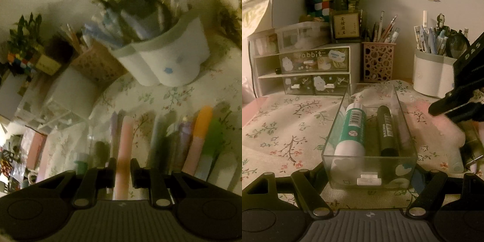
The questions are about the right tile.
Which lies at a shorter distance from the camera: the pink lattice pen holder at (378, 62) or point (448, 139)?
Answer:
point (448, 139)
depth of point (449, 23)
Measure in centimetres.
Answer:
approximately 31.5cm
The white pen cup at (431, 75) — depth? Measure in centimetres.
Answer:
approximately 27.6cm
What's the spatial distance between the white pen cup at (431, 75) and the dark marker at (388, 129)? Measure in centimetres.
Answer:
approximately 18.0cm
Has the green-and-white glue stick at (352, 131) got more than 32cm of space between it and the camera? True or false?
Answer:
false
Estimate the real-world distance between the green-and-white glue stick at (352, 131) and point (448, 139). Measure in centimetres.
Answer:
approximately 9.4cm
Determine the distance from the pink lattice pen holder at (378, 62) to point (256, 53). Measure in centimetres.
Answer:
approximately 26.7cm
